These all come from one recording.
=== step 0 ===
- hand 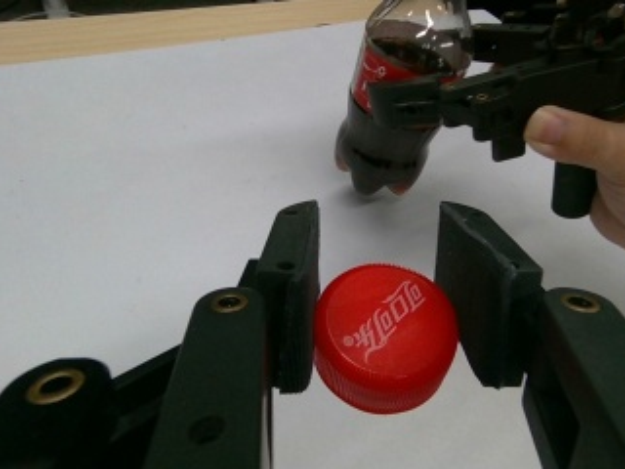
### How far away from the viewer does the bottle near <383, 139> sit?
Looks like 257 millimeters.

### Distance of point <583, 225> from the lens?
351 millimeters or so.

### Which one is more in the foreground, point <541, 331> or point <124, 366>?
Should be point <541, 331>.

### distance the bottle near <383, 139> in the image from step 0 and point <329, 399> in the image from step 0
155 millimeters

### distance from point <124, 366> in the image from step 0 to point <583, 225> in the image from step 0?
About 365 millimeters.

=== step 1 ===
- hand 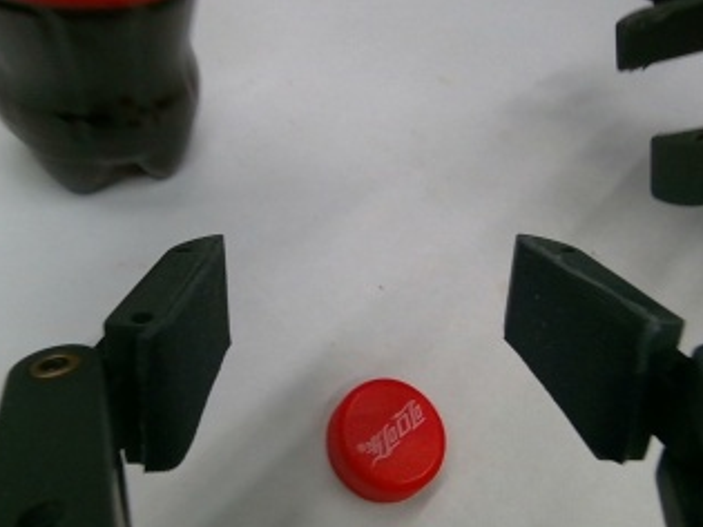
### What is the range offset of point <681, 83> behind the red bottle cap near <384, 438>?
Estimated 189 millimeters.

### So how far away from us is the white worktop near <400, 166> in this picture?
It's about 207 millimeters away.

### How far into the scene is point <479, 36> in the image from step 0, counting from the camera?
About 245 millimeters.

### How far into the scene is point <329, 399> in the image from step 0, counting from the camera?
235 millimeters.

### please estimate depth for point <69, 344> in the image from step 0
The camera is 235 millimeters from point <69, 344> in the image from step 0.

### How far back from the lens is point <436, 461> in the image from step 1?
That's 127 millimeters.

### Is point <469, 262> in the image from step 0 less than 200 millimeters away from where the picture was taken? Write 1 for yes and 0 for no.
1

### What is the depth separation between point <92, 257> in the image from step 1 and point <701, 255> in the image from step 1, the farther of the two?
Something like 71 millimeters.

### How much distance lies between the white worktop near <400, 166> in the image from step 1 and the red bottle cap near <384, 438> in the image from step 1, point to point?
Around 119 millimeters.

